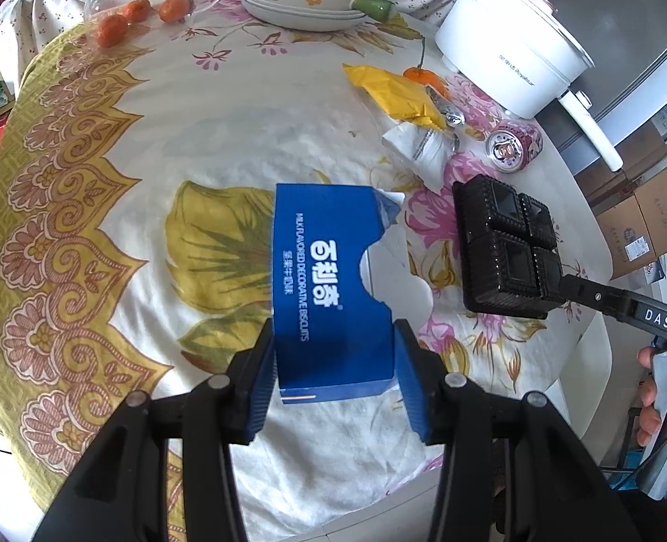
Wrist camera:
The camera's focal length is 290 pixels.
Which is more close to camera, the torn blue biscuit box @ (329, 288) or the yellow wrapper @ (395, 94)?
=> Should be the torn blue biscuit box.
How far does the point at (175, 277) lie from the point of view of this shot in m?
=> It's about 0.142m away.
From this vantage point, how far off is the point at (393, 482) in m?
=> I'd say 0.140m.
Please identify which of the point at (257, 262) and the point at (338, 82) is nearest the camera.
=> The point at (257, 262), I think.
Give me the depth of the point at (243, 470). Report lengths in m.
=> I'd estimate 0.121m.
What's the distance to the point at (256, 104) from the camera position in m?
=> About 0.195m from the camera.
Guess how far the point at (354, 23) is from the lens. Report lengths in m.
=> Roughly 0.248m.
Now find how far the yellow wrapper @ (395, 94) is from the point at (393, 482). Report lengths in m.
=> Just about 0.260m.
